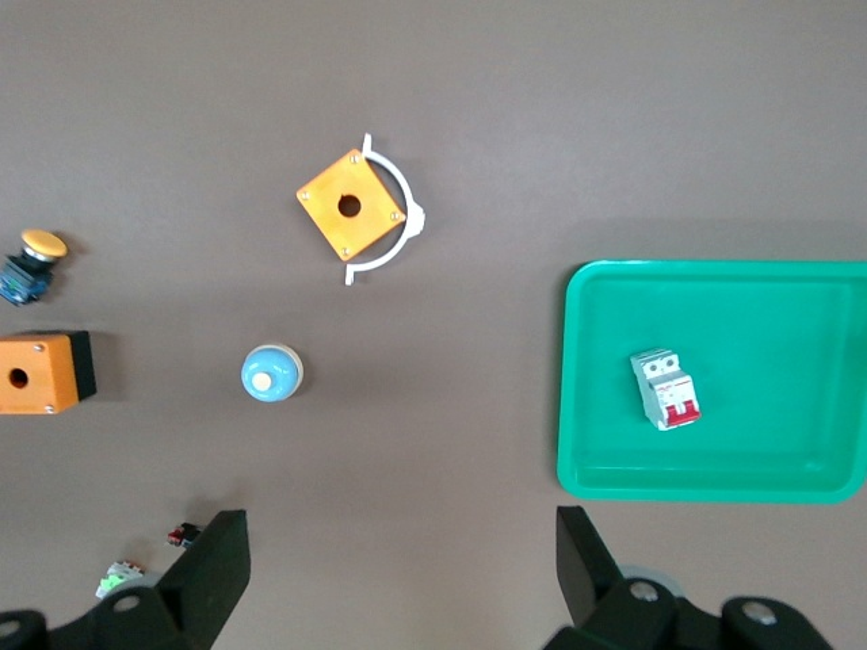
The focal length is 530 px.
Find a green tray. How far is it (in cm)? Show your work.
Location: (768, 335)
Opposite edges: (712, 262), (712, 500)
Size in the image = 500 − 262 = 238 px
Actual size ≈ 26.4 cm
Depth = focal length × actual size ÷ size in the image = 530 × 26.4 ÷ 238 = 58.8 cm
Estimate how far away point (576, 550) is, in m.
0.13
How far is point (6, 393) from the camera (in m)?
0.53
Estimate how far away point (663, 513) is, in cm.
60.9
